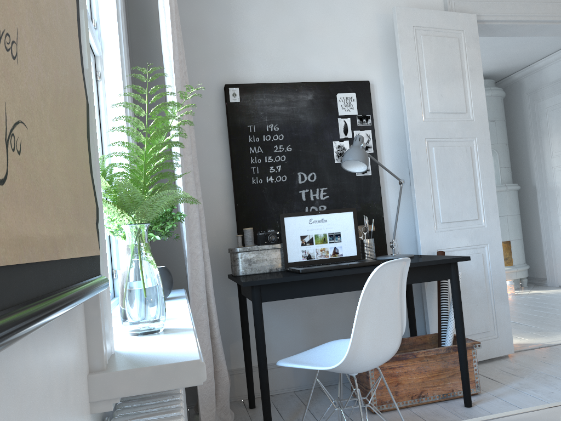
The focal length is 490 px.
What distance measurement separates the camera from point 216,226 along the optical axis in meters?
2.96

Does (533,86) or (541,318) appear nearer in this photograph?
(541,318)

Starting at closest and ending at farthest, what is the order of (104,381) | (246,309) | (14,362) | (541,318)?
(14,362) < (104,381) < (246,309) < (541,318)

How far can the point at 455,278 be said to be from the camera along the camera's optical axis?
2.47 metres

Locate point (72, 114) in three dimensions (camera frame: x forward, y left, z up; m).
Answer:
(0.64, 0.28, 0.14)

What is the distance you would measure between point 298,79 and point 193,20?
0.74 m

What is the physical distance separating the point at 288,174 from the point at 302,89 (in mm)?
552

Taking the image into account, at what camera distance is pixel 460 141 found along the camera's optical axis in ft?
10.6

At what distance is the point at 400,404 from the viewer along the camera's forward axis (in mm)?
2511

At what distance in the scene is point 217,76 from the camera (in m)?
3.02

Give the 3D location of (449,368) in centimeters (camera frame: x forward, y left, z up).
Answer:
(258, -90, -79)

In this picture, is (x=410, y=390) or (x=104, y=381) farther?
(x=410, y=390)

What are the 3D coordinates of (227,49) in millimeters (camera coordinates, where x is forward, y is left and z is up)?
(3041, 331, 1062)

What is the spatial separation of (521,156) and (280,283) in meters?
5.50

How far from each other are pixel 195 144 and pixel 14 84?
1.87 meters

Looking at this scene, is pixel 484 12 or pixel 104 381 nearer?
pixel 104 381

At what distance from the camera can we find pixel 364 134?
3.14 metres

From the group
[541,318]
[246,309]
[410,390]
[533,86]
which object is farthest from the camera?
[533,86]

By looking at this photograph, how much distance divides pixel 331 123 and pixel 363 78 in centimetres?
42

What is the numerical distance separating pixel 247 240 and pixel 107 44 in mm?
1222

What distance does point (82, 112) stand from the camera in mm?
719

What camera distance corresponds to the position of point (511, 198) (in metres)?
6.17

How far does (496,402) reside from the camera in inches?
97.7
